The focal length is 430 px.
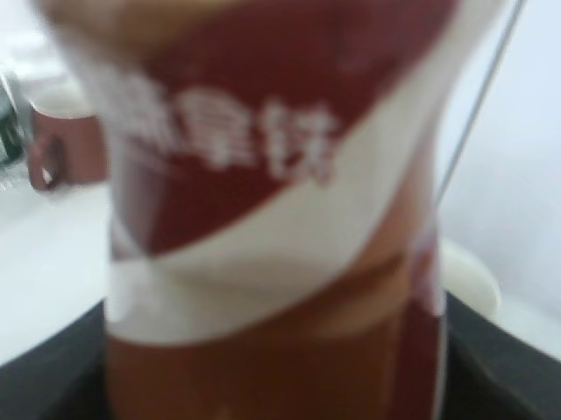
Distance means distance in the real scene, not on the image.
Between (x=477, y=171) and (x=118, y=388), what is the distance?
1.258ft

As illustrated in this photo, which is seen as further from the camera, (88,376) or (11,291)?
(11,291)

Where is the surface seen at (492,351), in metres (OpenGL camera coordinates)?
(0.035, -0.026, -0.072)

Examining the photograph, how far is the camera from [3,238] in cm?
36.6

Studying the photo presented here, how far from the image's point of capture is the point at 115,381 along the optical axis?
0.073 metres

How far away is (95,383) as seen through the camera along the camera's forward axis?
0.067 metres

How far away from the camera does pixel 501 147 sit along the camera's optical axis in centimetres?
37.4

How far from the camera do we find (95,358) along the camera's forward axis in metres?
0.071

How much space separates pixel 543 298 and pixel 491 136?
0.456ft

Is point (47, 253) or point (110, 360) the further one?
point (47, 253)

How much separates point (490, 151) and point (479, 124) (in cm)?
2.6

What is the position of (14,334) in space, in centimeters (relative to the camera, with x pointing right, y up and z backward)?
(-17.8, -9.4, -28.9)

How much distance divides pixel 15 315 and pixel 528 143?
415 mm

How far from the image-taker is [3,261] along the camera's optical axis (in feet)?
1.136

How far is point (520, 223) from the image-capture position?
378mm

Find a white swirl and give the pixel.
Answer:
(273,220)

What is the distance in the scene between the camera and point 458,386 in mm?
69
